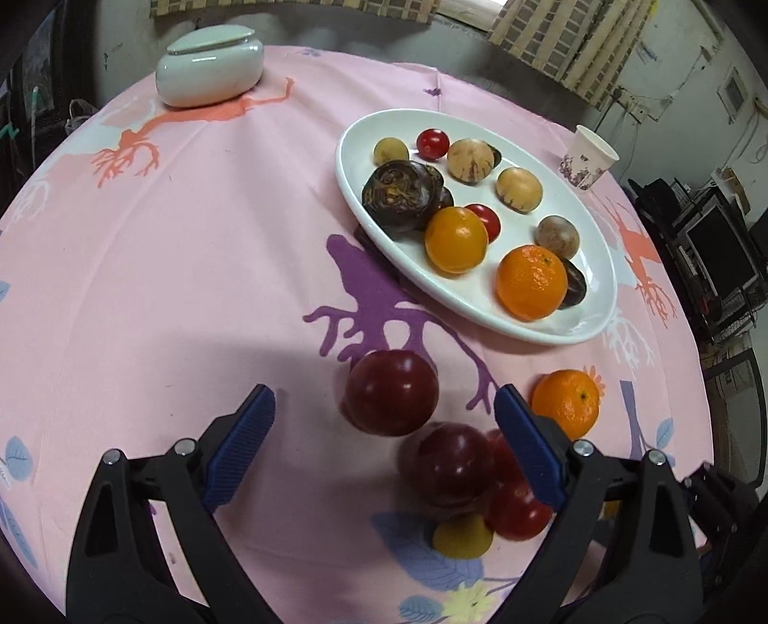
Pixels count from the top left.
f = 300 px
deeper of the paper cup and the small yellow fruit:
the paper cup
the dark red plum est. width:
3.9 centimetres
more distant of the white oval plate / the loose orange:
the white oval plate
